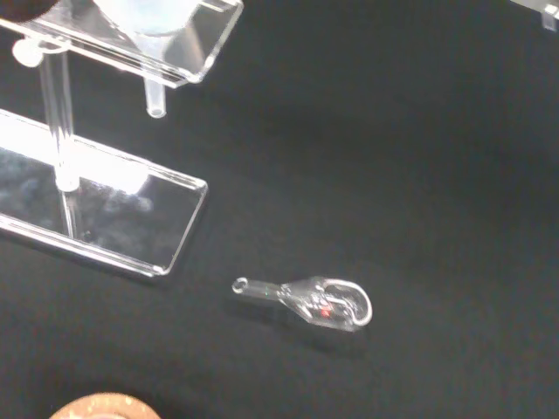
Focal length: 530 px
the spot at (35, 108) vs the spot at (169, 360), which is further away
The spot at (35, 108)
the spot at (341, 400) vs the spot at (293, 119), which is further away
The spot at (293, 119)
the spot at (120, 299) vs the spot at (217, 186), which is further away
The spot at (217, 186)
